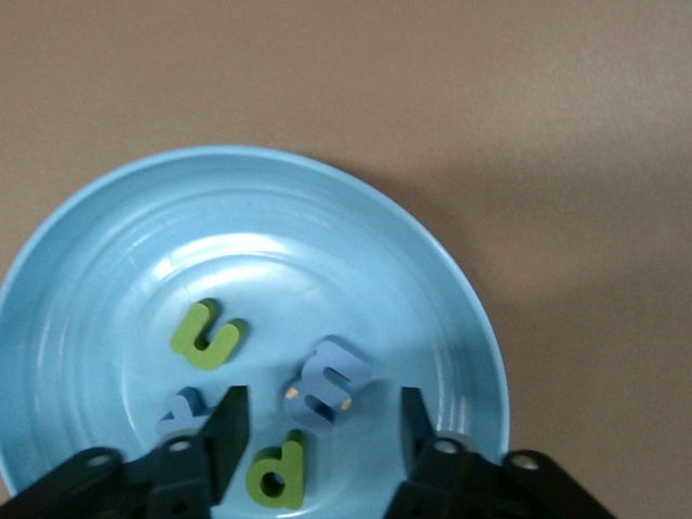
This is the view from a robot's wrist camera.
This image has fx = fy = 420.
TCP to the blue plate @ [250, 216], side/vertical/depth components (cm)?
2.8 cm to the left, then 8.0 cm up, then 0.6 cm forward
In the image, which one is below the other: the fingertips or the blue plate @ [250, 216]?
the fingertips
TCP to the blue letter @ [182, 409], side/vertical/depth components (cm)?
5.8 cm to the left, then 0.2 cm up, then 0.7 cm forward
